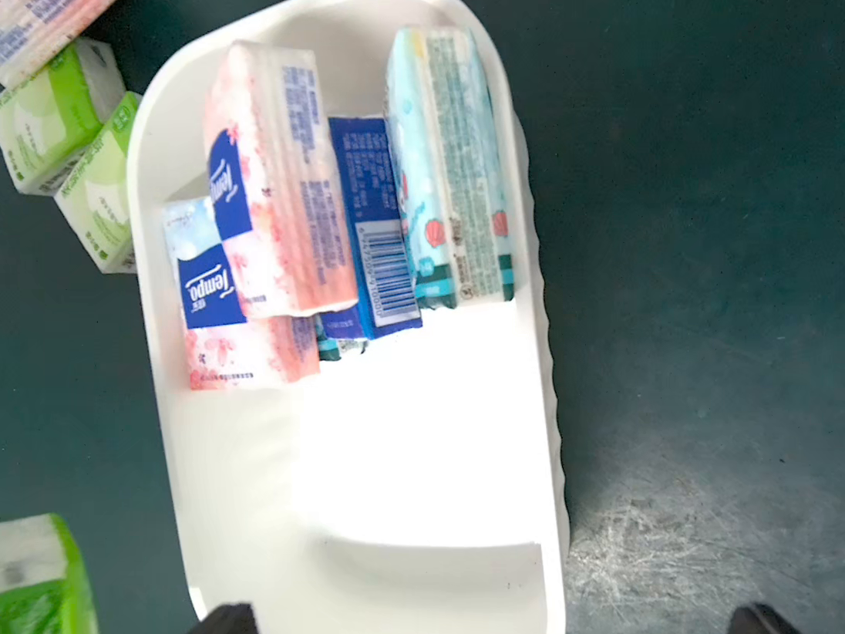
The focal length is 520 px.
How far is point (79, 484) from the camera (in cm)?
34.3
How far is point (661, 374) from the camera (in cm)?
21.6
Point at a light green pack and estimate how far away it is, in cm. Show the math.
Pixel: (50, 114)
Edges: (4, 159), (121, 77)
Size in the image = √((121 - 4)² + (159 - 77)²) = 143 px
Actual size ≈ 7.7 cm
Distance from the camera = focal length × actual size / size in the image = 520 × 7.7 / 143 = 28.0 cm
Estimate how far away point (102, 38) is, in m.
0.305
